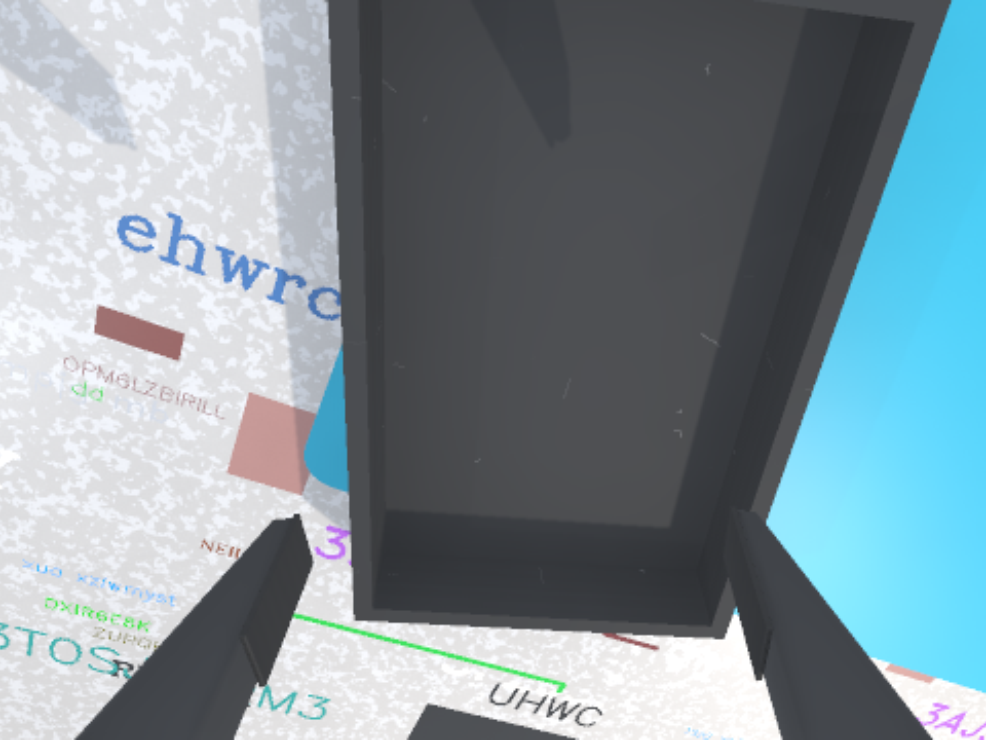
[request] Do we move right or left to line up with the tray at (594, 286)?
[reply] Right.
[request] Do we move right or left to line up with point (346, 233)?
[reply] Left.
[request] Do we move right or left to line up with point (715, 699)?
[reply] Right.
